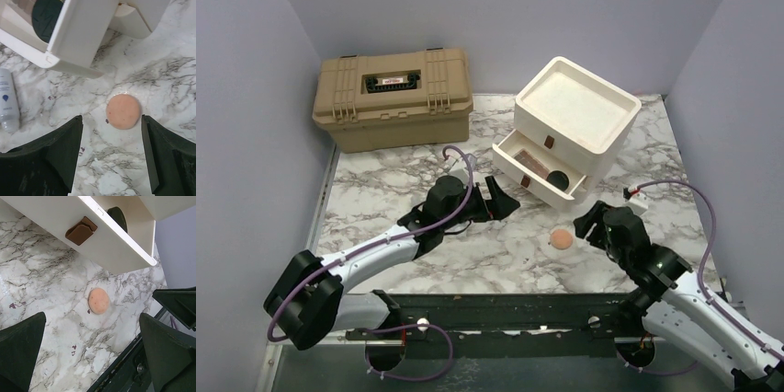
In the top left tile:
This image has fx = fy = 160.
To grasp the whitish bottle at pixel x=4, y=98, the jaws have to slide left.
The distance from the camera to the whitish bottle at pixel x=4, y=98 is 36.6 cm.
